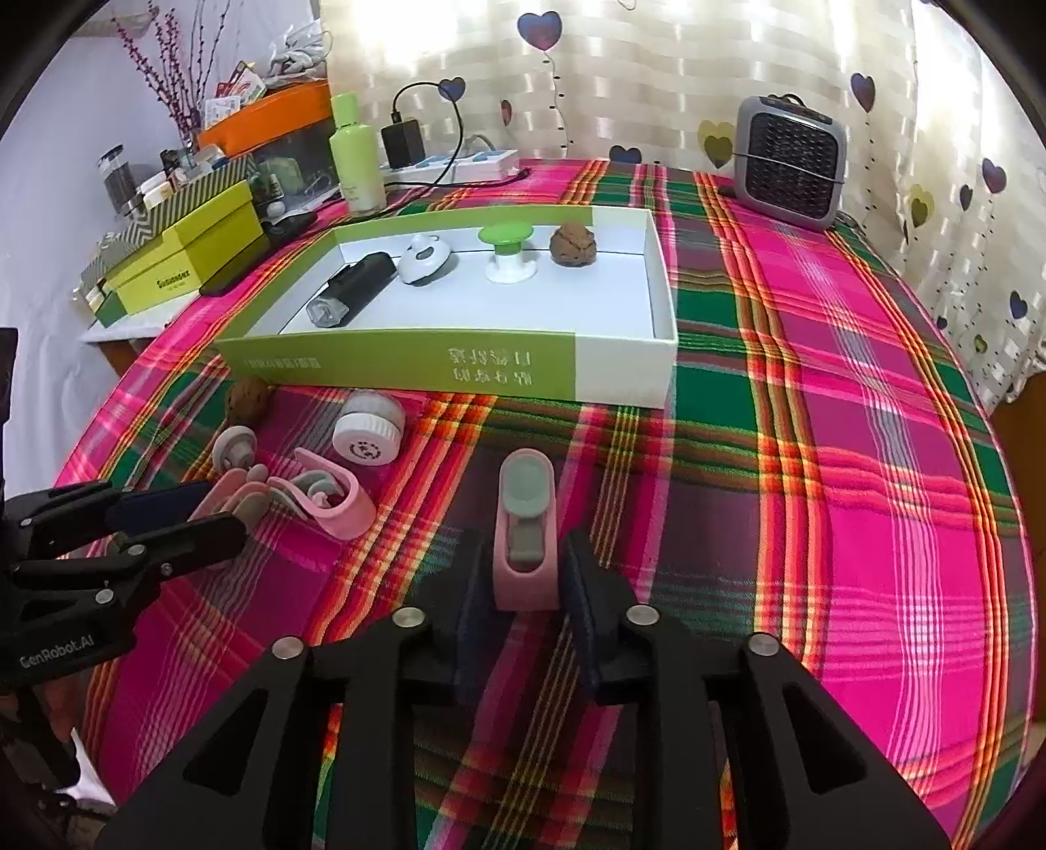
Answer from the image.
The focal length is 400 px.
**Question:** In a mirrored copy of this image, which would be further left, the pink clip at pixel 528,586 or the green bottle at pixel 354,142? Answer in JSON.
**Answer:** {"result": "the pink clip"}

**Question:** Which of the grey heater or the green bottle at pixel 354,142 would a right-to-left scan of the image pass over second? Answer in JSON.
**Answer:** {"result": "the green bottle"}

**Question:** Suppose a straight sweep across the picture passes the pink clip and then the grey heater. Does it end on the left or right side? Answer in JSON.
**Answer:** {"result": "right"}

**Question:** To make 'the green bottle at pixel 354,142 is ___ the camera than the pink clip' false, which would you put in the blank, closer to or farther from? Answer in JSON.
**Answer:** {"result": "closer to"}

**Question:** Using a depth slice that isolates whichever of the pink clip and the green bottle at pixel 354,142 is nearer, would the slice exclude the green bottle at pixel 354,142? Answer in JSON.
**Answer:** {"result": "yes"}

